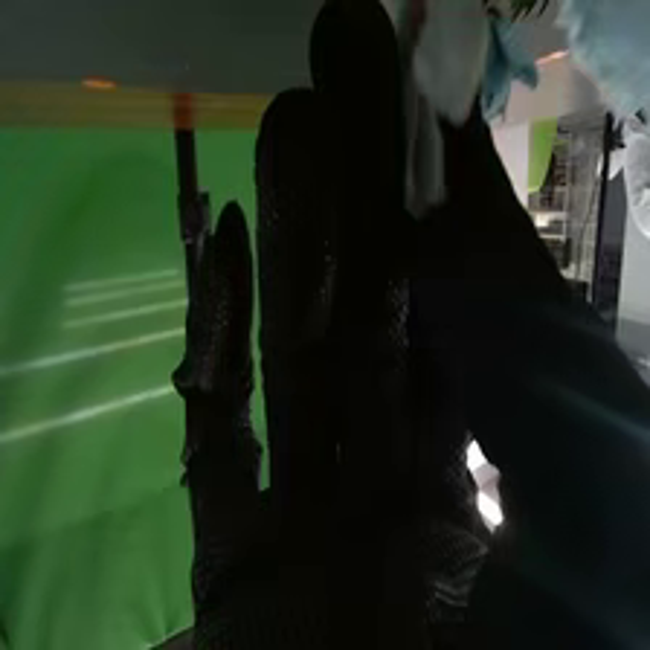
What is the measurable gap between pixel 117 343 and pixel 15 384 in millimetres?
270

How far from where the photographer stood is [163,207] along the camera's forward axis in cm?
114.8

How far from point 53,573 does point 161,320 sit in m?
0.574

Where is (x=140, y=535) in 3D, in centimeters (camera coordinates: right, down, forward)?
(-69.6, 44.4, 120.8)

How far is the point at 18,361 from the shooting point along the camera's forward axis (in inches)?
39.08

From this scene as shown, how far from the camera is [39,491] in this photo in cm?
104.5

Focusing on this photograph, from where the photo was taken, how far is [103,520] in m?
1.142

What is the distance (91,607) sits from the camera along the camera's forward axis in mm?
1145

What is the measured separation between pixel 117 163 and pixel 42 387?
463mm

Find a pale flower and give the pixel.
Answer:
[451, 59]

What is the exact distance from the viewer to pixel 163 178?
114.0 centimetres

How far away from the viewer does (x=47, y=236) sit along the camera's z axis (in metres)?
1.002

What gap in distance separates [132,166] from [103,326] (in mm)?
317

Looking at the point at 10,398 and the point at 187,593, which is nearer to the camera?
the point at 10,398

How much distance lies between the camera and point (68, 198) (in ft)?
3.340

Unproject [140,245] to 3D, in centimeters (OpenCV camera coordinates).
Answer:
(-64.7, -15.1, 112.5)
